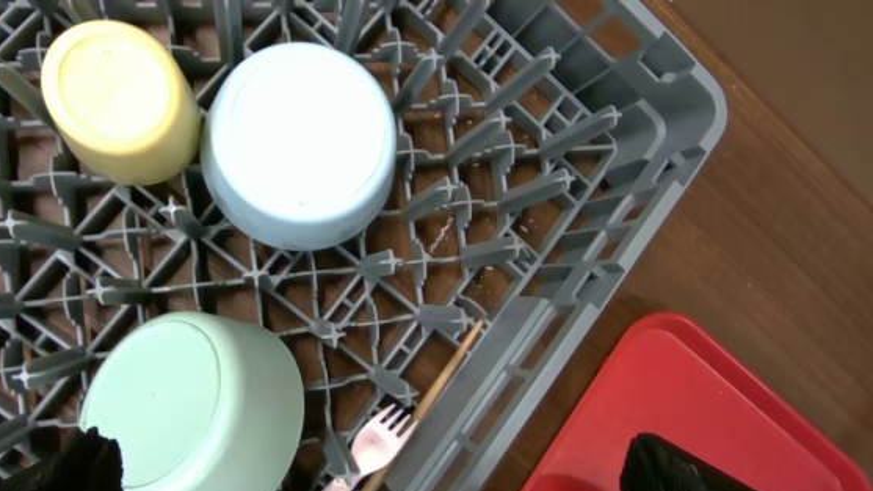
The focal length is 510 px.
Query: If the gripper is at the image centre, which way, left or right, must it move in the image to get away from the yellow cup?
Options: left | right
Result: right
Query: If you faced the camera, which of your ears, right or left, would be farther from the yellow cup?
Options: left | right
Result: left
